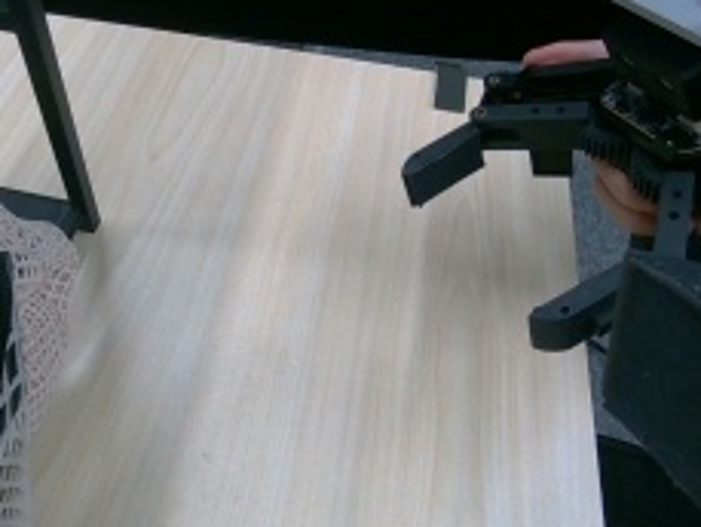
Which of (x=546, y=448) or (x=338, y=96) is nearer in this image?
(x=546, y=448)

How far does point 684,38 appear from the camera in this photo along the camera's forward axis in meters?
0.24

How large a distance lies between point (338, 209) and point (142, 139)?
0.14 meters

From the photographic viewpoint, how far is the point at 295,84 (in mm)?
463

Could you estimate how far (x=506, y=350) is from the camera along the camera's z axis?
1.185ft

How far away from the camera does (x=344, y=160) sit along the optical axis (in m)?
0.42

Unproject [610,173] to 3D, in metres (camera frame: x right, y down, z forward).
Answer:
(0.111, -0.040, 0.305)

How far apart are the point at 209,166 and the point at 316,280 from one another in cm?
10.6

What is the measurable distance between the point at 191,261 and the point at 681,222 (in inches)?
9.26

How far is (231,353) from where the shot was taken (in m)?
0.34

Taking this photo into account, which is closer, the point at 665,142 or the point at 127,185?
the point at 665,142

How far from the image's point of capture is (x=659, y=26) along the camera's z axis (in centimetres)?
25.7

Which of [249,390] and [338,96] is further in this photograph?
[338,96]

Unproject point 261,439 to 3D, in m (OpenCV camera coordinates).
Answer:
(-0.043, 0.083, 0.314)

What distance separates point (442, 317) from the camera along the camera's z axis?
36.7 centimetres

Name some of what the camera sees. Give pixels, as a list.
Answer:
- mesh bag (22, 369)

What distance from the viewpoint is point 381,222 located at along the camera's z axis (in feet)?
1.31

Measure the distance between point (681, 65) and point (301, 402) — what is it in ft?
0.69
